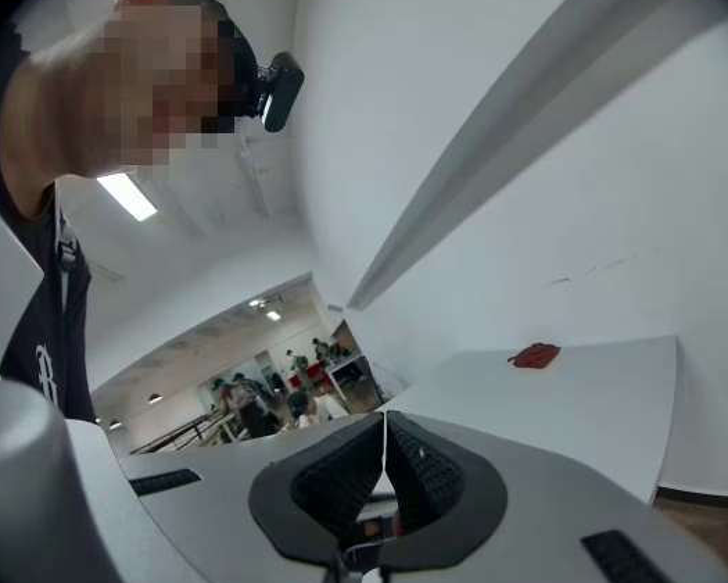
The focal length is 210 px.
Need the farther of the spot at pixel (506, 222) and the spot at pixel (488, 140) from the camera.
the spot at pixel (506, 222)
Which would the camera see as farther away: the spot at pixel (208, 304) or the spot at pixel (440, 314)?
the spot at pixel (208, 304)
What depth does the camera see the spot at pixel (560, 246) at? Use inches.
about 16.9 inches
